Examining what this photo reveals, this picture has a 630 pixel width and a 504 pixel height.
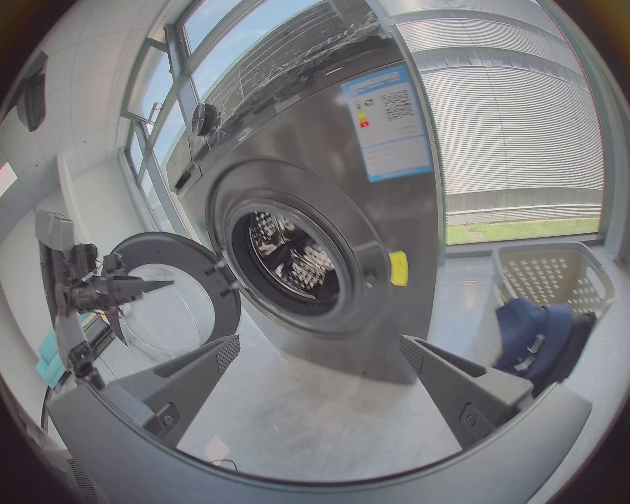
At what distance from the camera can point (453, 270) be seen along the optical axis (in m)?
0.741

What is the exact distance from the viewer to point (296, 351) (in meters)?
0.606

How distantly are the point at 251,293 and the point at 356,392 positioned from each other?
0.476m

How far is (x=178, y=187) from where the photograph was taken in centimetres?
36.9

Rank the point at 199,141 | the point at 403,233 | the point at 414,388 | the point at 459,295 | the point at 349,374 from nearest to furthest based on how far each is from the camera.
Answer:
the point at 403,233
the point at 199,141
the point at 414,388
the point at 349,374
the point at 459,295

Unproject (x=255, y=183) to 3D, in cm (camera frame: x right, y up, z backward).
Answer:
(-10.0, 11.3, -26.2)

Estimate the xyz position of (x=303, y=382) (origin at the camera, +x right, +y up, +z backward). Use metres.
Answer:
(-0.046, -0.493, -0.543)

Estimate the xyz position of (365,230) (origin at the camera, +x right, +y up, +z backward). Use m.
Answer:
(0.065, 0.028, -0.217)

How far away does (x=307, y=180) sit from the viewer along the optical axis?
0.706 feet

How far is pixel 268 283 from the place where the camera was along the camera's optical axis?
19.47 inches

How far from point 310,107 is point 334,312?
35.1 cm

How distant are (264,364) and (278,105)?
2.831 ft

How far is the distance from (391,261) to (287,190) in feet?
0.589

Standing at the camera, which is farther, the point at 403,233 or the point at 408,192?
the point at 403,233

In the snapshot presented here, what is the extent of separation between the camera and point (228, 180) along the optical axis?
0.282m

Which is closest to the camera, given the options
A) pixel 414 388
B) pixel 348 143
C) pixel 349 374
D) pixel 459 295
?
pixel 348 143

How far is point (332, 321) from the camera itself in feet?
1.223

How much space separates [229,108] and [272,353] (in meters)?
0.859

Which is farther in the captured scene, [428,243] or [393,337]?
[393,337]

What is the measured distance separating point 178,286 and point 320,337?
0.404 metres

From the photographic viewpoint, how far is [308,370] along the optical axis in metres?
0.584

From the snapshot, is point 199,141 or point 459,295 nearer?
point 199,141

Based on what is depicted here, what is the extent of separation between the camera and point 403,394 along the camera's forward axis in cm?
39.3
